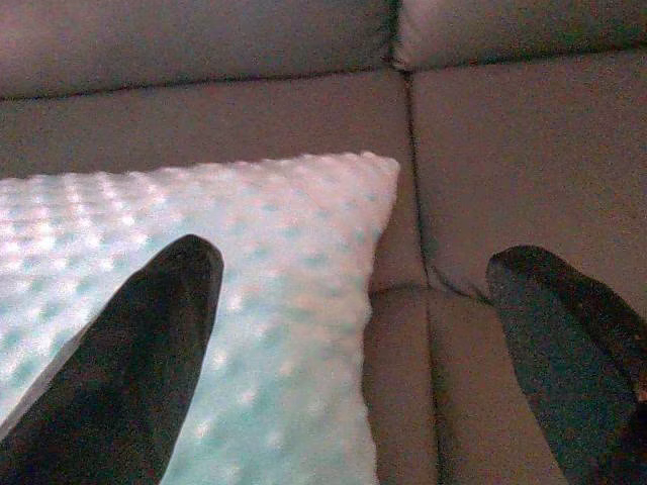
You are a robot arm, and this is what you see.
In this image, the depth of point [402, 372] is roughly 22.2 centimetres.
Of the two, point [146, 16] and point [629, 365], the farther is point [146, 16].
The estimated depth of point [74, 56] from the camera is 43.4 centimetres.
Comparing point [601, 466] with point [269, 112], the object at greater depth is point [269, 112].
